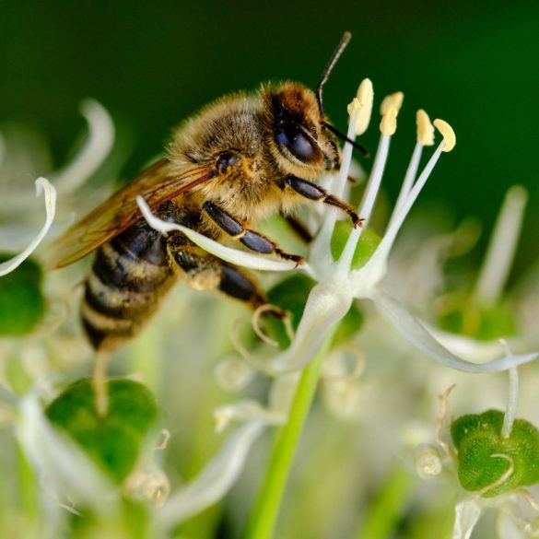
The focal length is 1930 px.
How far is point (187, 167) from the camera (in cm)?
6.8
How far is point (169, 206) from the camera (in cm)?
6.8
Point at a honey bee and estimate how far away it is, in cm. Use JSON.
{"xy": [206, 201], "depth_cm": 6.9}
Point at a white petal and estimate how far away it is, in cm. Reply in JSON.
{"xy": [217, 246], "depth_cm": 6.6}
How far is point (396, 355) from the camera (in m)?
0.08
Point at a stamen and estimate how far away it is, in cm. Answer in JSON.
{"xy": [338, 192], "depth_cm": 7.0}
